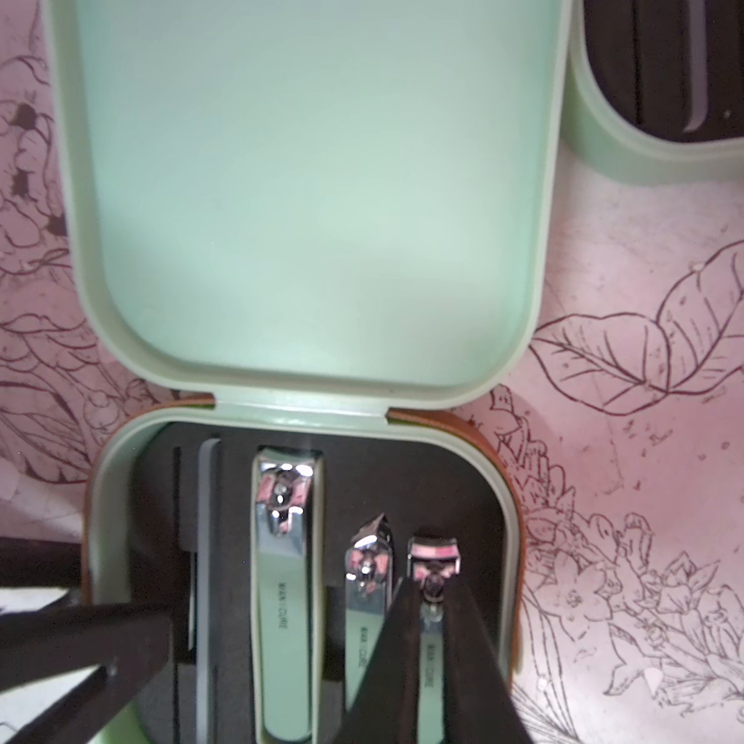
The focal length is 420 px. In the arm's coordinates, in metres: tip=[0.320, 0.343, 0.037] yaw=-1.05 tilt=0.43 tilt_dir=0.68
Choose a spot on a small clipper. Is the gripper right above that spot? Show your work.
Small clipper: pixel (431, 561)
Going straight down, the gripper lands at: (434, 589)
Offset right in the image ≈ -0.001 m
Offset up in the image ≈ 0.005 m
Image right, in the arm's axes = (cos(yaw), sin(yaw)) = (cos(-1.05), sin(-1.05)) = (0.498, -0.867)
Image up, in the arm's axes = (-sin(yaw), cos(yaw)) = (0.867, 0.498)
Move = offset right × image right + offset up × image up = -0.001 × (0.498, -0.867) + 0.005 × (0.867, 0.498) = (0.004, 0.003) m
New position = tip + move = (0.320, 0.343) + (0.004, 0.003) = (0.324, 0.346) m
Length of the move = √(0.004² + 0.003²) = 0.005 m
Lined up (within 0.02 m)? 0.005 < 0.02, so yes
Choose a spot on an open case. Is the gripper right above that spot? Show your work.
Open case: pixel (314, 193)
Going straight down, the gripper lands at: (434, 589)
Offset right in the image ≈ -0.028 m
Offset up in the image ≈ 0.086 m
Image right, in the arm's axes = (cos(yaw), sin(yaw)) = (cos(-1.05), sin(-1.05)) = (0.498, -0.867)
Image up, in the arm's axes = (-sin(yaw), cos(yaw)) = (0.867, 0.498)
Move = offset right × image right + offset up × image up = -0.028 × (0.498, -0.867) + 0.086 × (0.867, 0.498) = (0.061, 0.067) m
New position = tip + move = (0.320, 0.343) + (0.061, 0.067) = (0.381, 0.410) m
Length of the move = √(0.061² + 0.067²) = 0.091 m
Lined up (within 0.02 m)? 0.091 ≥ 0.02, so no
